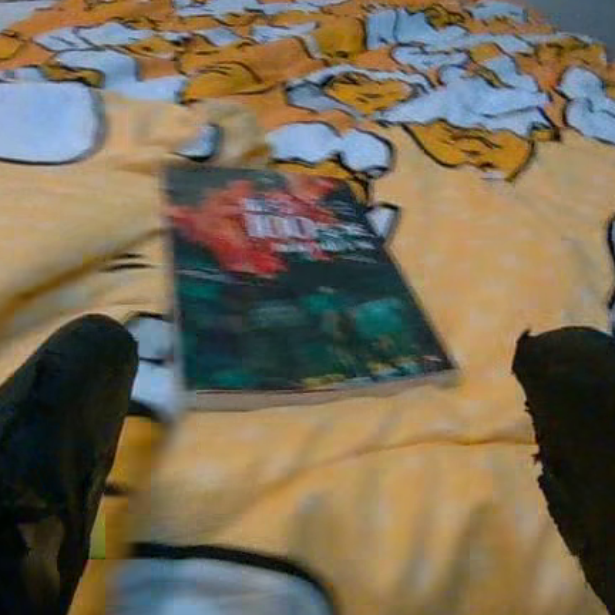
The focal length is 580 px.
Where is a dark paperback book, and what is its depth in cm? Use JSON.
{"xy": [289, 282], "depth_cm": 31.2}
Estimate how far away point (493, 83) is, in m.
0.641
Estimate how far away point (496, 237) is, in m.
0.361
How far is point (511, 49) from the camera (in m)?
0.772
